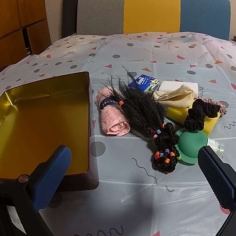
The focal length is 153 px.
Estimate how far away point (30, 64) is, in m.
0.58
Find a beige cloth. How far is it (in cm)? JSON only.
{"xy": [175, 96], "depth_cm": 29.6}
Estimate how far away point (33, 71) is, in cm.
51.8
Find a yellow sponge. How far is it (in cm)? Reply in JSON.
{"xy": [209, 124], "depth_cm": 26.7}
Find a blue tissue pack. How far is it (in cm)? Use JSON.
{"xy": [141, 81], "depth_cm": 37.8}
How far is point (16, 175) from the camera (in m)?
0.19
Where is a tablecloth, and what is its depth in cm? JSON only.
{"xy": [209, 57], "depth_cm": 55.1}
